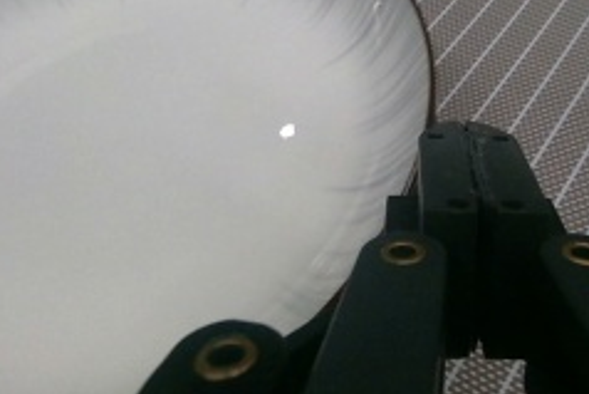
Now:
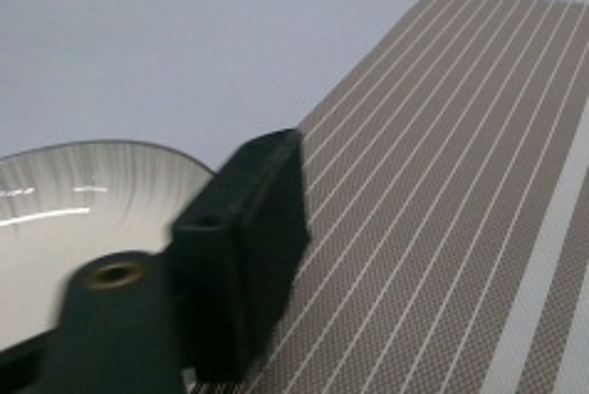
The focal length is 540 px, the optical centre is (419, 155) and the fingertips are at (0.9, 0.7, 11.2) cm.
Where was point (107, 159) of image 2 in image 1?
out of view
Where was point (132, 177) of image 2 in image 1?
out of view
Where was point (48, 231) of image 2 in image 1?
out of view
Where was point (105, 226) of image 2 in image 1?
out of view
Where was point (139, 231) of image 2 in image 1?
[266, 12]
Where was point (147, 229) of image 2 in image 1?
[275, 10]
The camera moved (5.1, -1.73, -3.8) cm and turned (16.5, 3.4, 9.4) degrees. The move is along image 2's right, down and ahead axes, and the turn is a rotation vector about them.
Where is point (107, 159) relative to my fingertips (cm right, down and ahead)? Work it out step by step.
In image 1: out of view, so can't triangulate
Depth ≈ 23.1 cm
Right of the camera ≈ -13.5 cm
Down from the camera ≈ 0.2 cm
Offset = (right, down, depth) - fingertips = (-13.5, 0.2, 23.1) - (0.9, 0.7, 11.2) = (-14.4, -0.5, 11.9) cm
Would the fingertips close on that exact spot? no
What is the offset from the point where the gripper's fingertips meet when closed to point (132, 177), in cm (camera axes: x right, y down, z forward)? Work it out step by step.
In image 1: out of view, so can't triangulate
Depth ≈ 23.0 cm
Right of the camera = (x - centre x) · depth / focal length = (132 - 419) · 23.0 / 540 = -12.2 cm
Down from the camera = (y - centre y) · depth / focal length = (177 - 155) · 23.0 / 540 = 0.9 cm
Offset = (right, down, depth) - fingertips = (-12.2, 0.9, 23.0) - (0.9, 0.7, 11.2) = (-13.1, 0.2, 11.8) cm
Would the fingertips close on that exact spot? no
